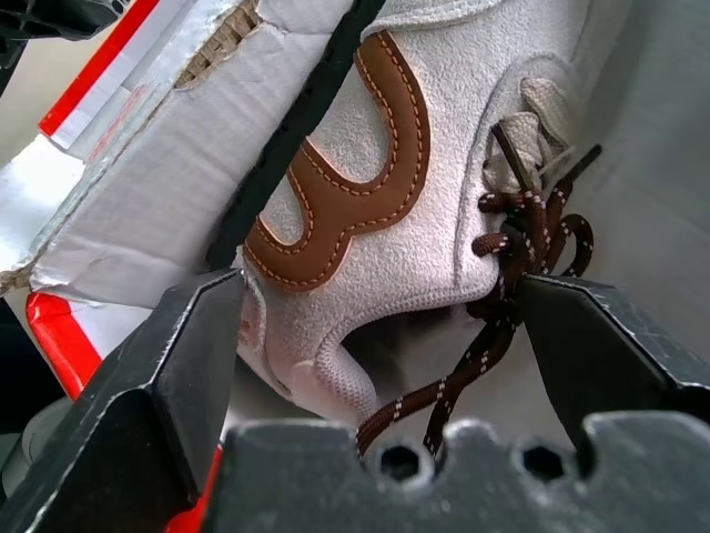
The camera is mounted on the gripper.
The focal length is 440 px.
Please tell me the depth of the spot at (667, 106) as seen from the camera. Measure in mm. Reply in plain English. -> 139 mm or so.
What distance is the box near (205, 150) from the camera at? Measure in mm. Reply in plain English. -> It's 108 mm away.
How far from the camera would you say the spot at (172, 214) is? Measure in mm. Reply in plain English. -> Roughly 110 mm.
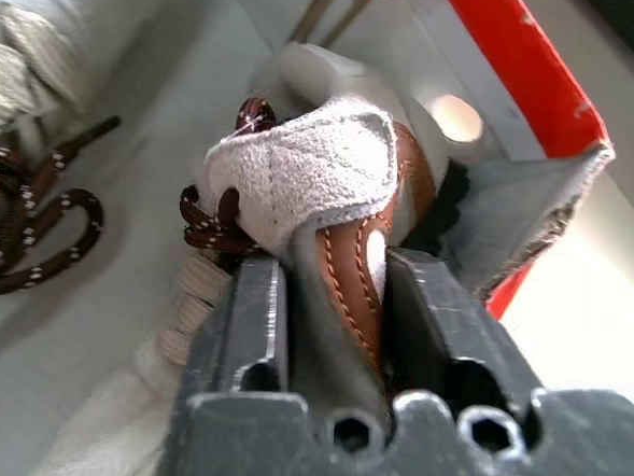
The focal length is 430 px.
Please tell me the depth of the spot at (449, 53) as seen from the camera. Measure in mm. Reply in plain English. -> 117 mm or so.
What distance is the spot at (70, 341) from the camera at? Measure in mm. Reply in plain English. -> It's 112 mm away.
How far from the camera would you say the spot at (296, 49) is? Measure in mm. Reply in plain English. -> Roughly 111 mm.
